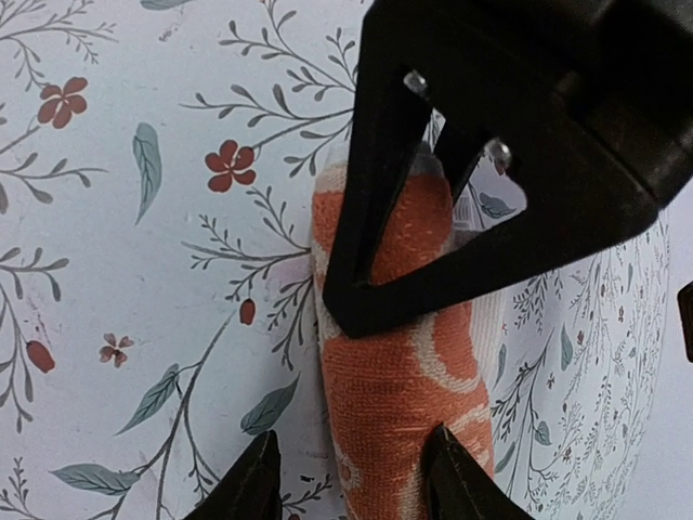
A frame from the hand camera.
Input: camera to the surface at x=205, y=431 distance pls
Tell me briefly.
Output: About 107mm from the camera.
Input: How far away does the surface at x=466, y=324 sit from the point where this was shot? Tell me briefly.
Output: Roughly 98mm.
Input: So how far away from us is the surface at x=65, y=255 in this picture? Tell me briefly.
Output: Estimated at 88mm.
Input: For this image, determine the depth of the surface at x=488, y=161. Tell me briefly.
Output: Roughly 180mm from the viewpoint.
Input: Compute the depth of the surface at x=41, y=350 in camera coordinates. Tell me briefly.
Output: Roughly 82mm.
